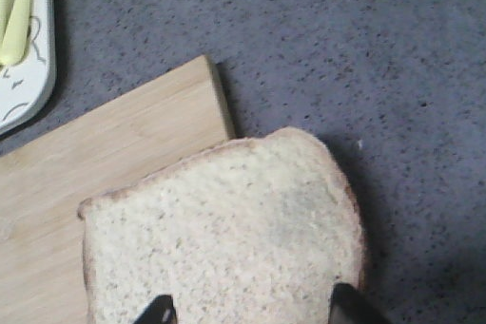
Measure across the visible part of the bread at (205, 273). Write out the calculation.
Physical size ≈ 13.7 cm
Edges: (89, 320), (358, 212)
Size in pixels = √((358 - 89)² + (320 - 212)²) = 290 px
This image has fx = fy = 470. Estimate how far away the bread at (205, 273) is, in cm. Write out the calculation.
Depth = focal length · physical size / size in pixels = 470 · 13.7 / 290 = 22.2 cm
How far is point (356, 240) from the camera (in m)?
0.193
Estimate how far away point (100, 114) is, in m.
0.298
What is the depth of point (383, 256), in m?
0.219
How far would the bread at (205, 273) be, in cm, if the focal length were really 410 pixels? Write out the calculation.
Depth = focal length · physical size / size in pixels = 410 · 13.7 / 290 = 19.4 cm
